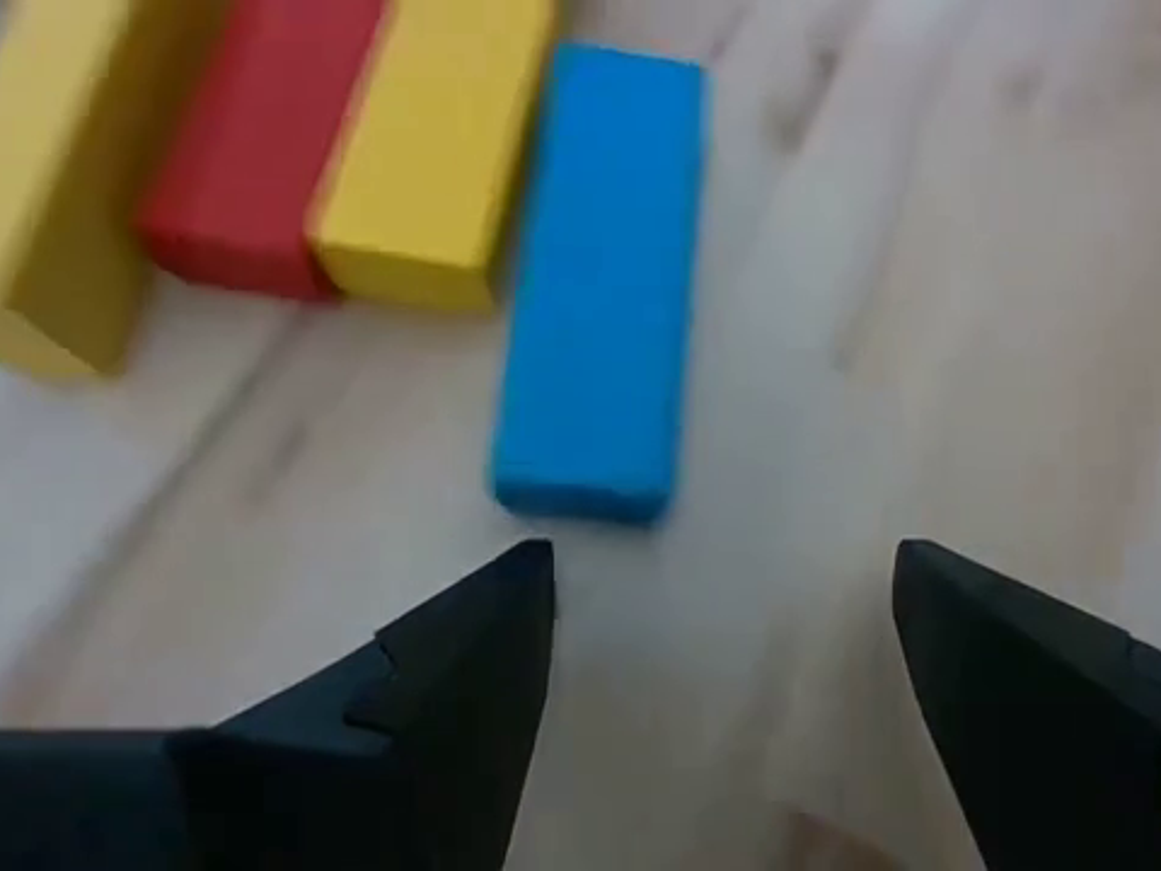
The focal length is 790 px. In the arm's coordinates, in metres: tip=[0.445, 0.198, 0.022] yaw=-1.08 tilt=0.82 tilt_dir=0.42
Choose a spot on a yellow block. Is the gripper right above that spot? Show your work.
Yellow block: at (439, 148)
Spot straight below the gripper: (726, 587)
Error right in the picture ≈ -0.044 m
Error up in the picture ≈ 0.058 m
Picture right, in the arm's axes = (cos(yaw), sin(yaw)) = (cos(-1.08), sin(-1.08)) = (0.471, -0.882)
Picture up, in the arm's axes = (-sin(yaw), cos(yaw)) = (0.882, 0.471)
Move = error right · picture right + error up · picture up = -0.044 · (0.471, -0.882) + 0.058 · (0.882, 0.471) = (0.030, 0.066) m
Goal = tip + move = (0.445, 0.198) + (0.030, 0.066) = (0.475, 0.264) m
Length of the move = √(0.030² + 0.066²) = 0.072 m
Lined up (within 0.02 m)? 0.072 ≥ 0.02, so no
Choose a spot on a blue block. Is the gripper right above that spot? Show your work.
Blue block: at (593, 281)
Spot straight below the gripper: (726, 587)
Error right in the picture ≈ -0.020 m
Error up in the picture ≈ 0.038 m
Picture right, in the arm's axes = (cos(yaw), sin(yaw)) = (cos(-1.08), sin(-1.08)) = (0.471, -0.882)
Picture up, in the arm's axes = (-sin(yaw), cos(yaw)) = (0.882, 0.471)
Move = error right · picture right + error up · picture up = -0.020 · (0.471, -0.882) + 0.038 · (0.882, 0.471) = (0.024, 0.036) m
Goal = tip + move = (0.445, 0.198) + (0.024, 0.036) = (0.469, 0.234) m
Length of the move = √(0.024² + 0.036²) = 0.043 m
Lined up (within 0.02 m)? 0.043 ≥ 0.02, so no
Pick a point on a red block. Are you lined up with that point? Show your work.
Red block: at (264, 141)
Spot straight below the gripper: (726, 587)
Error right in the picture ≈ -0.069 m
Error up in the picture ≈ 0.058 m
Picture right, in the arm's axes = (cos(yaw), sin(yaw)) = (cos(-1.08), sin(-1.08)) = (0.471, -0.882)
Picture up, in the arm's axes = (-sin(yaw), cos(yaw)) = (0.882, 0.471)
Move = error right · picture right + error up · picture up = -0.069 · (0.471, -0.882) + 0.058 · (0.882, 0.471) = (0.019, 0.088) m
Goal = tip + move = (0.445, 0.198) + (0.019, 0.088) = (0.464, 0.286) m
Length of the move = √(0.019² + 0.088²) = 0.090 m
Lined up (within 0.02 m)? 0.090 ≥ 0.02, so no
